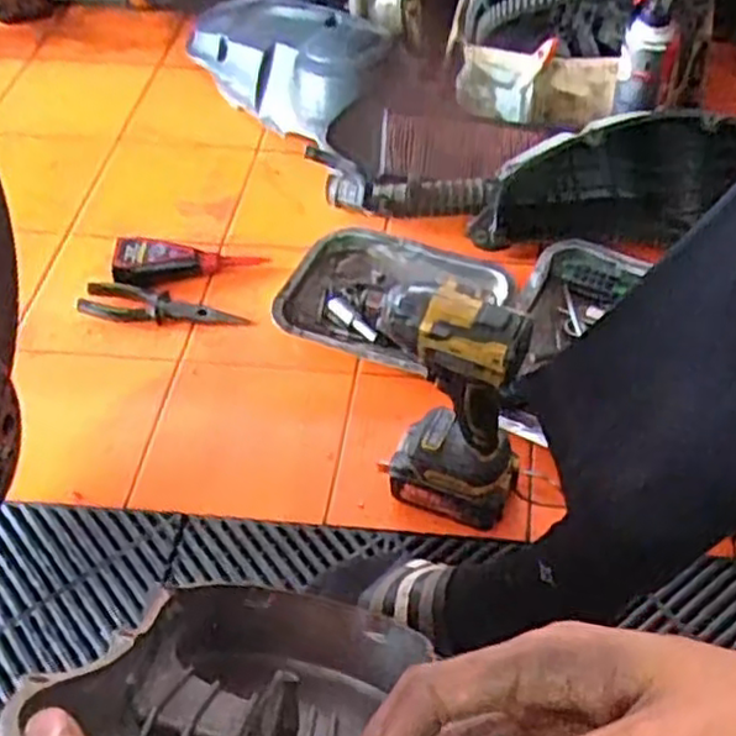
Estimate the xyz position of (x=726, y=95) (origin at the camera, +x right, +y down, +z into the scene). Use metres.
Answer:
(0.575, -0.431, 1.321)

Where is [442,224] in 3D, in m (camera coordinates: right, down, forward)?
(0.096, -0.175, 1.050)

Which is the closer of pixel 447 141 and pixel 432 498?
pixel 432 498

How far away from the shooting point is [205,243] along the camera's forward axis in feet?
3.770

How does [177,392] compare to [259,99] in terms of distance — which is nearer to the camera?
[177,392]

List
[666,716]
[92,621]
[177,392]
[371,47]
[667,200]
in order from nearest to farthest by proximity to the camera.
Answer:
[666,716]
[92,621]
[177,392]
[667,200]
[371,47]

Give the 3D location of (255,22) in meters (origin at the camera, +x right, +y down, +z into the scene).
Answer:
(-0.162, -0.510, 1.349)

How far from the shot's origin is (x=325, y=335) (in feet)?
3.172

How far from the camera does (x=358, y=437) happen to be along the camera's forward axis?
2.874 feet

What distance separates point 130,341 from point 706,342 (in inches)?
28.40

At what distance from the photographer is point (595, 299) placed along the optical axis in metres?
0.973

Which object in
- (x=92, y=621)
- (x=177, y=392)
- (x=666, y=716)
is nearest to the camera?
(x=666, y=716)

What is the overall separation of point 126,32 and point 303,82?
0.518m

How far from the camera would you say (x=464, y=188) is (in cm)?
104.1

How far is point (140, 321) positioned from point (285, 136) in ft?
1.247

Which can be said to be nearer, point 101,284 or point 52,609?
point 52,609

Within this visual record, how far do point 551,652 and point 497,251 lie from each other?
851 millimetres

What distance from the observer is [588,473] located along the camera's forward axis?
572mm

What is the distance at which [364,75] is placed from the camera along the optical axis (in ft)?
3.645

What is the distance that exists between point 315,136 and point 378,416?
46.3cm

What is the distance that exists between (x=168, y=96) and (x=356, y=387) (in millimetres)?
738

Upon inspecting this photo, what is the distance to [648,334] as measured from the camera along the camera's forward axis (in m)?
0.530

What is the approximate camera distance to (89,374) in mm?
1002
